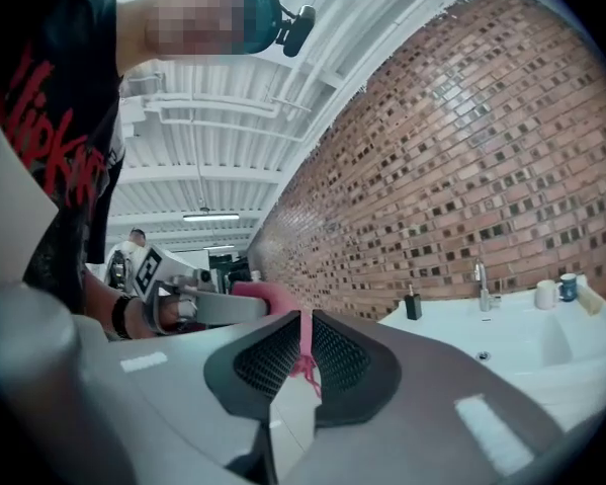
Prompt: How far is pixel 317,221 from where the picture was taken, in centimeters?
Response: 170.8cm

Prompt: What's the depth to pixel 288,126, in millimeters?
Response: 1719mm

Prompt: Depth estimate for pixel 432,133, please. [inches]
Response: 22.4in

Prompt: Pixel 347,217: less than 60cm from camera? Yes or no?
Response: no

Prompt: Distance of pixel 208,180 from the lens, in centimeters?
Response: 250.5cm

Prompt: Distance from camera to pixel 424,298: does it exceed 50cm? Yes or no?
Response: yes

